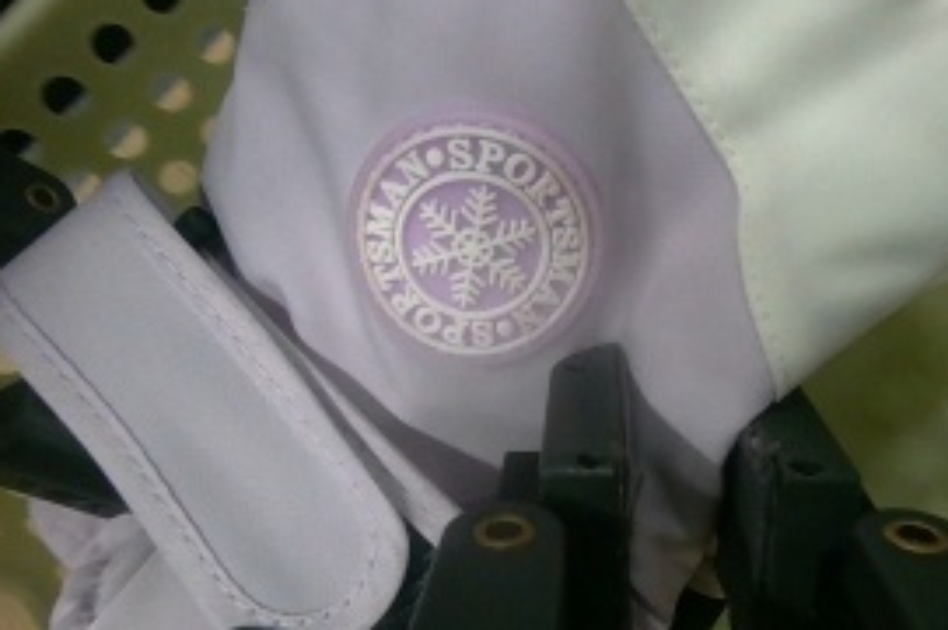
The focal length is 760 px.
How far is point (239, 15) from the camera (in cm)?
17.6
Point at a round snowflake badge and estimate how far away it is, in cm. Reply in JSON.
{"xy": [470, 197], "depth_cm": 8.7}
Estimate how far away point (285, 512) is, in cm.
8.5
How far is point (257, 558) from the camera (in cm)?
8.4
